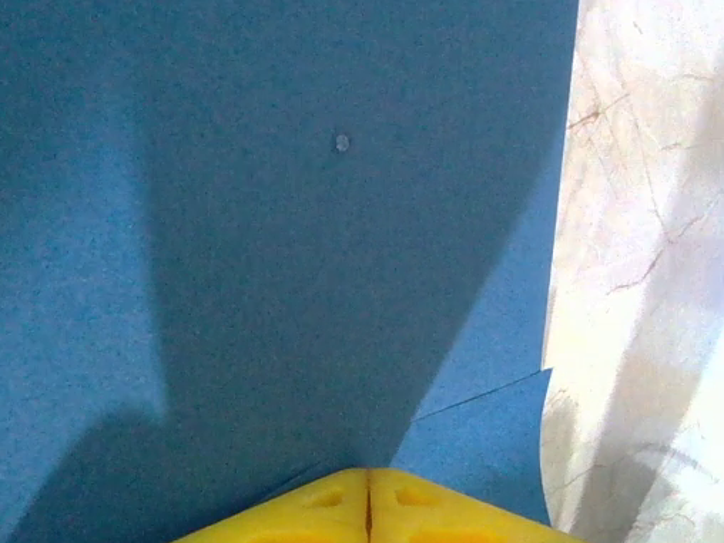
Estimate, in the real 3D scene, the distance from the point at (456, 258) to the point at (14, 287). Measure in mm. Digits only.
67
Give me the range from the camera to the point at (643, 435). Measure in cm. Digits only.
17.2
